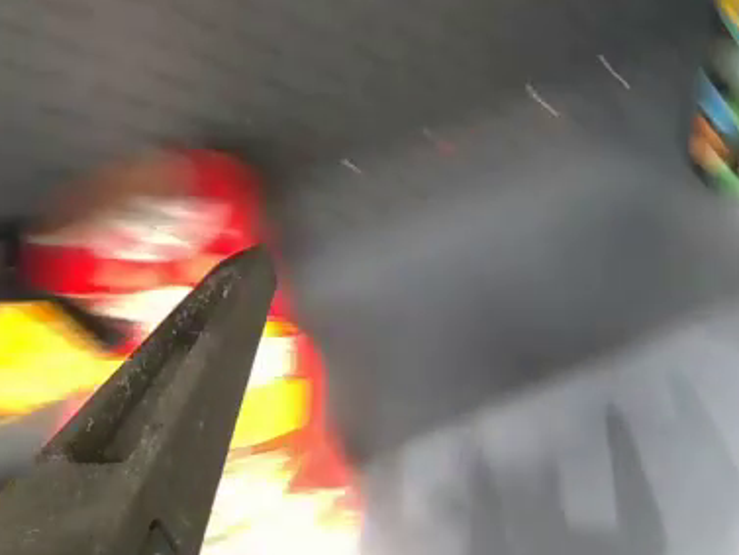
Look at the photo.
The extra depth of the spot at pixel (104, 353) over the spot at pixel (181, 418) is 26.3 cm.
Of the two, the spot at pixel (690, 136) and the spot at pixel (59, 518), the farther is the spot at pixel (690, 136).
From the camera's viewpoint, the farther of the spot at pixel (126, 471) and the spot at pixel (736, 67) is the spot at pixel (736, 67).
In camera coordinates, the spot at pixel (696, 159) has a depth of 35.3 cm.
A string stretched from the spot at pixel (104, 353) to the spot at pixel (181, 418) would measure 28.6 cm.
